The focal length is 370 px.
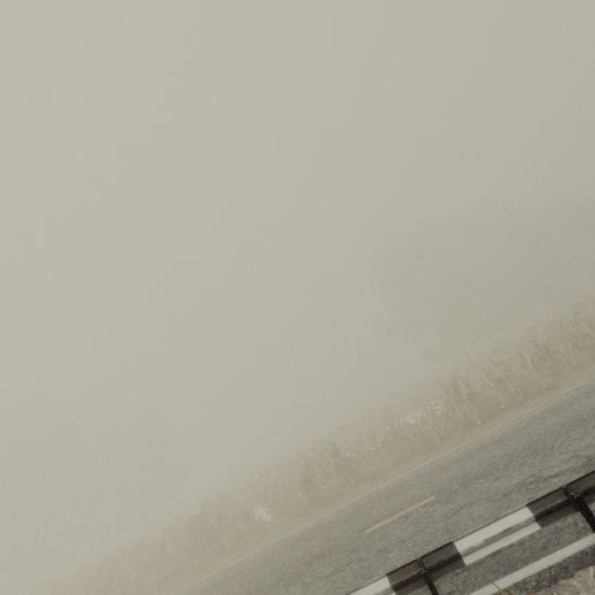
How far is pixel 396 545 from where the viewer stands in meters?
6.62

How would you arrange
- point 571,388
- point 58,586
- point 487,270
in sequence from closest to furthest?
1. point 571,388
2. point 58,586
3. point 487,270

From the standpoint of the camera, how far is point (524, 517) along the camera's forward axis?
14.1ft

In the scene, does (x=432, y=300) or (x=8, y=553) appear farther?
(x=432, y=300)

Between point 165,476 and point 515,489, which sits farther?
point 165,476

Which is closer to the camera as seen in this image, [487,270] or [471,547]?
[471,547]

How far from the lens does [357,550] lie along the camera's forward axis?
7.23 metres

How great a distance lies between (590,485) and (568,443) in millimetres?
3467

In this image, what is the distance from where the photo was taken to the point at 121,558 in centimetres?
1475

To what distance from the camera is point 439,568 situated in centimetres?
438

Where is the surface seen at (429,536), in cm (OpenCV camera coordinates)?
(240, 436, 632)

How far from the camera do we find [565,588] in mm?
3981

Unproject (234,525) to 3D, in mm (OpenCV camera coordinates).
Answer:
(-2625, 9684, 14877)

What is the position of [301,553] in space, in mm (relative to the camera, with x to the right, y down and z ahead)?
(115, 6449, 8768)

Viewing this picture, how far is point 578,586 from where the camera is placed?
155 inches

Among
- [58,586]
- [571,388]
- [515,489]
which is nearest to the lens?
[515,489]
